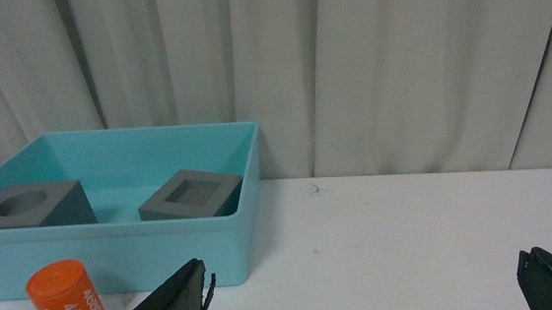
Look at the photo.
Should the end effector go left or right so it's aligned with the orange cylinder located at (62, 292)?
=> left
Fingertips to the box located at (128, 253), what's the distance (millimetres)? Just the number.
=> 360
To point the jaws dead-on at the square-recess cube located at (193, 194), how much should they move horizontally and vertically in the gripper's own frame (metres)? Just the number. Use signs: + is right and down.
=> -0.156, 0.186
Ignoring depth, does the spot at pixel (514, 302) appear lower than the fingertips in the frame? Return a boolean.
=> True
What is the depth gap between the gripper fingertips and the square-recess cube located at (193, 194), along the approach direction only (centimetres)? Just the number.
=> 31.8
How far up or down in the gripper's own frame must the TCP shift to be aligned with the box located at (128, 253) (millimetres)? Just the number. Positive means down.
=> 198
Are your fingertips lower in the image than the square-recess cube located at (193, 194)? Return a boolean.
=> True
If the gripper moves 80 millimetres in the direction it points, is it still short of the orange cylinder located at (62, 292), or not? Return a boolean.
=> True
